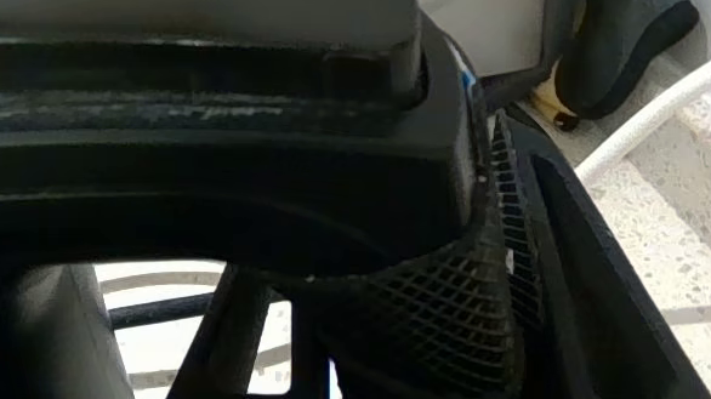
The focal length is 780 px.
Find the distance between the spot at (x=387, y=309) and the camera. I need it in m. 0.072
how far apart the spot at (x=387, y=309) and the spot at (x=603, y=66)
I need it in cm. 27.5
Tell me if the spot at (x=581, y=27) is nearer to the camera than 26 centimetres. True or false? False.
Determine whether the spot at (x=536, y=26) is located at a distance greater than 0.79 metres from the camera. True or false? False.
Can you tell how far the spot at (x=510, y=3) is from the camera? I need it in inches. 12.9
